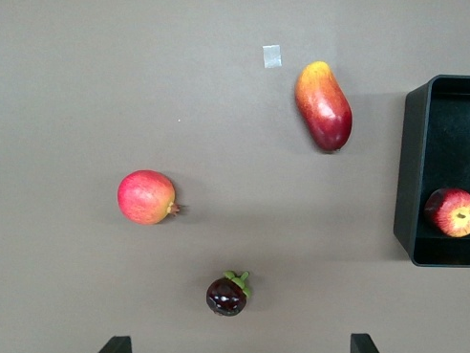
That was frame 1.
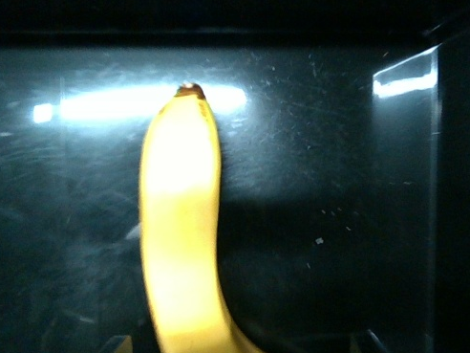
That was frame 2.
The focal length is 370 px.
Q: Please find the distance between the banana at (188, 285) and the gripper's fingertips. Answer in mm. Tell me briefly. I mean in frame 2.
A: 36 mm.
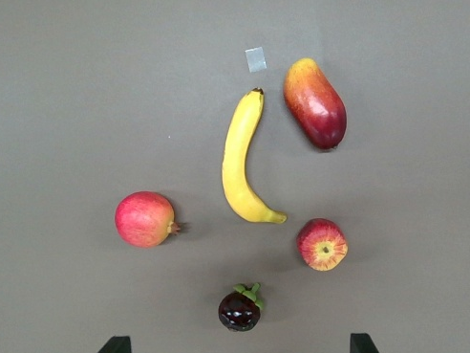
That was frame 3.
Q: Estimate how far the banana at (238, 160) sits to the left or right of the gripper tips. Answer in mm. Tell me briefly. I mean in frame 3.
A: 29 mm to the left, roughly.
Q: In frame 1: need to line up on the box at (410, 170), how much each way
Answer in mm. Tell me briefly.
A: Shift 205 mm to the right and 76 mm up.
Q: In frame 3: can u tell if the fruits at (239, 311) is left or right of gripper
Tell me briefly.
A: Left, judging by the image.
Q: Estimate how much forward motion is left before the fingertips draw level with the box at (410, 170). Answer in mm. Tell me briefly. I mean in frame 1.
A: Approximately 345 mm.
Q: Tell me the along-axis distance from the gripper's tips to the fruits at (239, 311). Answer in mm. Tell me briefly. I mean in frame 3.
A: 351 mm ahead.
